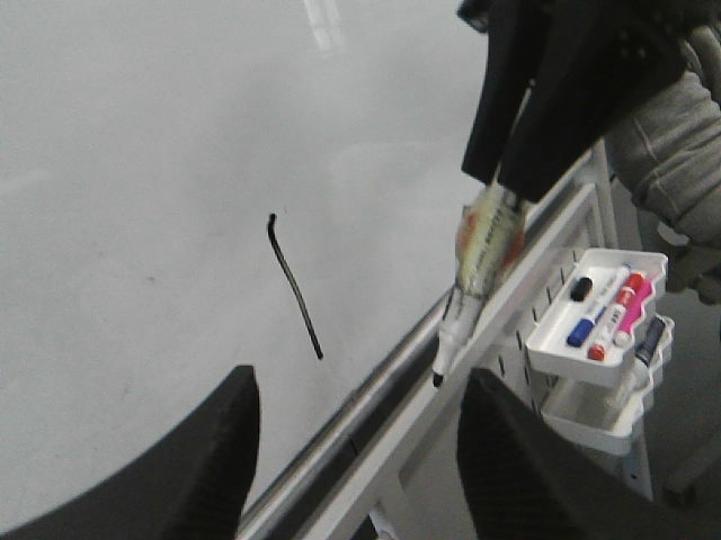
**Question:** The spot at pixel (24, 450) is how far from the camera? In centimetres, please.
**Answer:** About 19.7 cm from the camera.

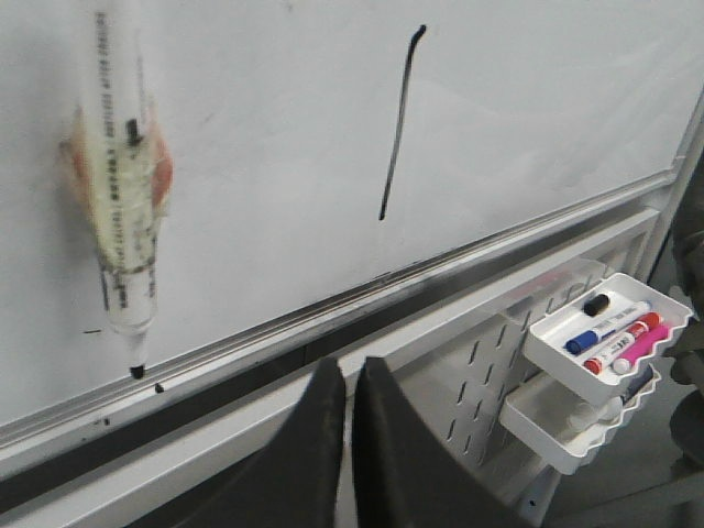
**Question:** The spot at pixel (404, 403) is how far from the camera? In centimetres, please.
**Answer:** About 9.1 cm from the camera.

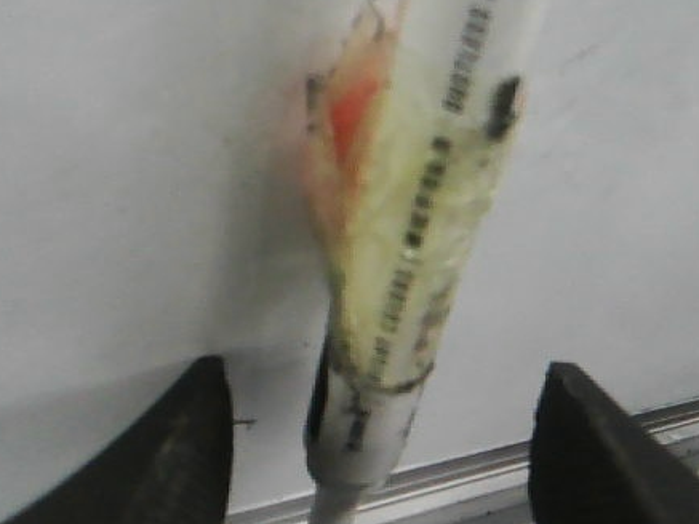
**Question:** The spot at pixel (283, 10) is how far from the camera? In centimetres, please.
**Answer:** About 9.2 cm from the camera.

